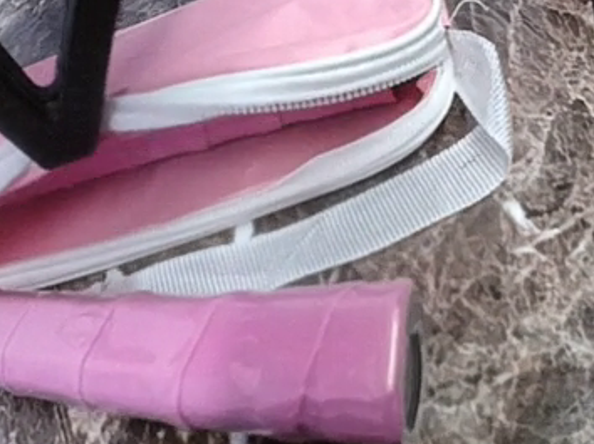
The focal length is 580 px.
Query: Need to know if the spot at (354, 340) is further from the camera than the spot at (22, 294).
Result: No.
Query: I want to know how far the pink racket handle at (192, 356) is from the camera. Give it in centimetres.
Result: 10 centimeters.
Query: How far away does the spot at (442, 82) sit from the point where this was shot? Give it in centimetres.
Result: 15 centimeters.
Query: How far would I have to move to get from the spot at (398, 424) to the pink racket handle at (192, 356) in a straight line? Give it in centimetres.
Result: 4 centimeters.
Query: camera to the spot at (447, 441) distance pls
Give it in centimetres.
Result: 11 centimeters.
